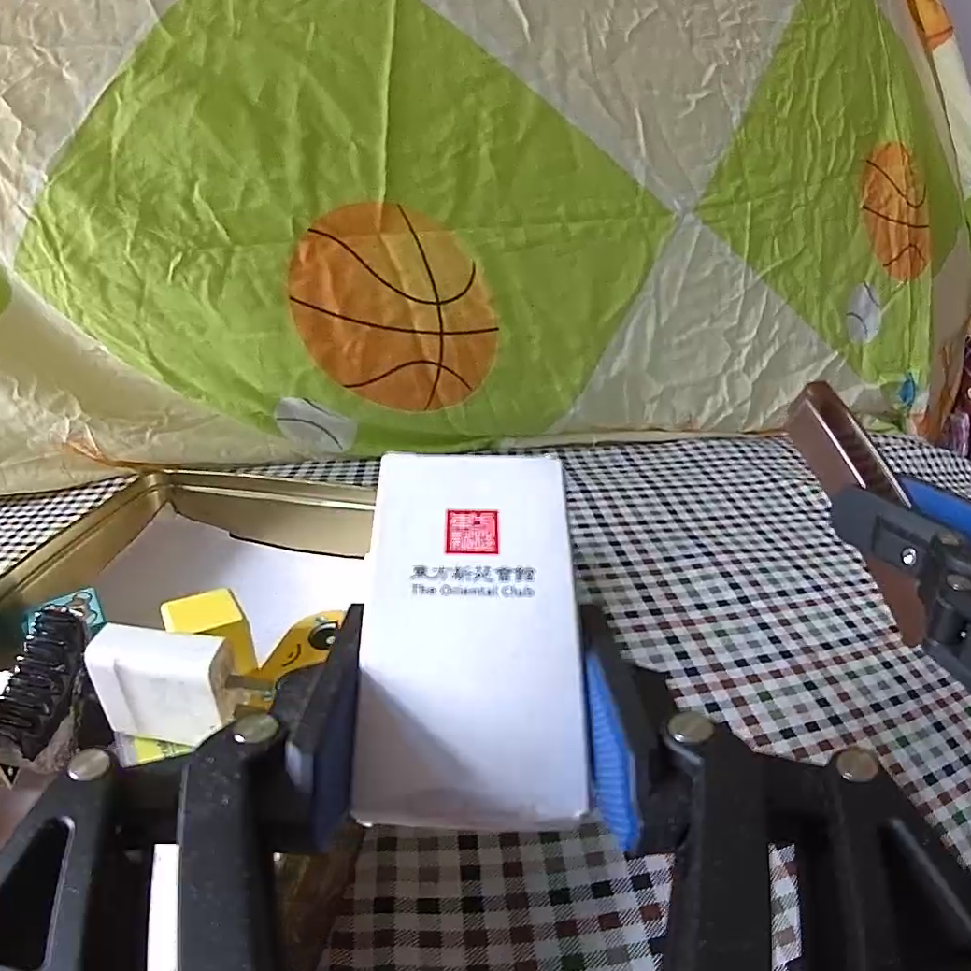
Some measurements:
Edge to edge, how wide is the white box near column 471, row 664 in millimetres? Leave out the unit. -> 39
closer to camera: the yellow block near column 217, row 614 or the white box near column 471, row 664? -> white box
